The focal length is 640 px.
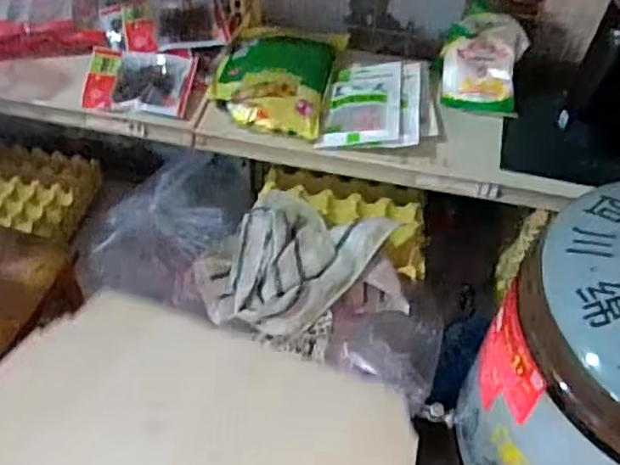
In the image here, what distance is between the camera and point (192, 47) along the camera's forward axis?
1104mm

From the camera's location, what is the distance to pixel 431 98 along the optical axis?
3.548 feet

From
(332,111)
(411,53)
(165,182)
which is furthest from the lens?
(165,182)

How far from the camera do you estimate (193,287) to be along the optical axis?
1000mm

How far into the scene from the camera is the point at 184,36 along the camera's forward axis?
1109 mm

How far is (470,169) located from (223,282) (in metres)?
0.423

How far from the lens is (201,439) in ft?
1.871

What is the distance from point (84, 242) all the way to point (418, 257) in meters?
0.878

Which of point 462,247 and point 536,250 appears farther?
point 462,247

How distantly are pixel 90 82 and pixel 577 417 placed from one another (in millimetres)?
880

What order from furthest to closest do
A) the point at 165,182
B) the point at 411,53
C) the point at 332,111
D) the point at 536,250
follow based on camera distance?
the point at 165,182, the point at 411,53, the point at 332,111, the point at 536,250

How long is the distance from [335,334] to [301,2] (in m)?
0.615

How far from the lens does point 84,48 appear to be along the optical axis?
3.569 feet

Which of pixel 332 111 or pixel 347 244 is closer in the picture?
pixel 347 244

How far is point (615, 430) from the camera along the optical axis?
0.665 metres

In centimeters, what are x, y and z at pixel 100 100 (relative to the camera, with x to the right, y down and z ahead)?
(-34.5, -21.7, 105.5)

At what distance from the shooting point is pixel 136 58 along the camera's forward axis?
42.68 inches

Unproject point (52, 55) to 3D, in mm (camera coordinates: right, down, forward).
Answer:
(-441, -303, 1095)

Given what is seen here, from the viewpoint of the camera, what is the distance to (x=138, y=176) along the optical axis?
1610 millimetres

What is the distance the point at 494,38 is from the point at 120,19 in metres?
0.646

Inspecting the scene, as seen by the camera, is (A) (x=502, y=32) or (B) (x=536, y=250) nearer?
(B) (x=536, y=250)

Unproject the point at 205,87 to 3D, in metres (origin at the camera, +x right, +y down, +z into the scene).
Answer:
(-0.175, -0.244, 1.080)

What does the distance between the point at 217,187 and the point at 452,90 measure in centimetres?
58.3
